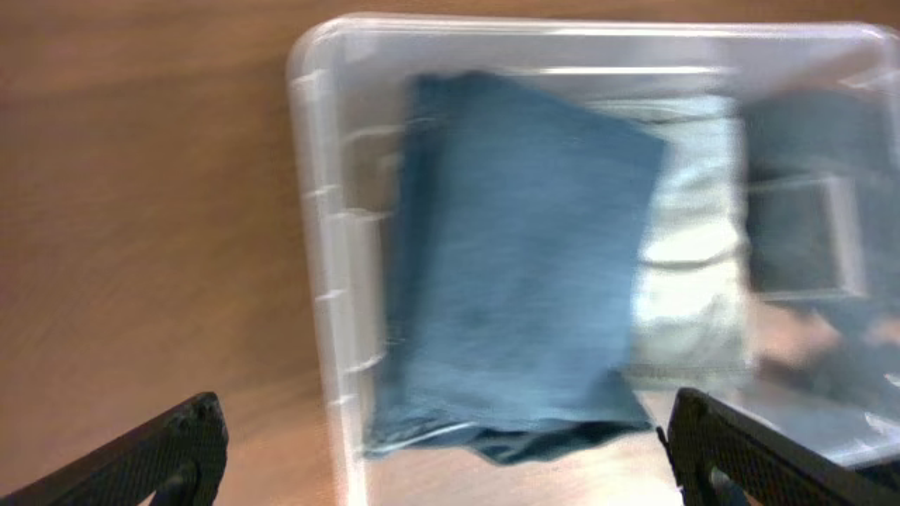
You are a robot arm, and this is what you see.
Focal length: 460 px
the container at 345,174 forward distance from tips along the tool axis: 25.2 centimetres
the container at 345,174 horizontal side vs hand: left
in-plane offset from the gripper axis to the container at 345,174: 7.8 centimetres to the left, 2.2 centimetres down
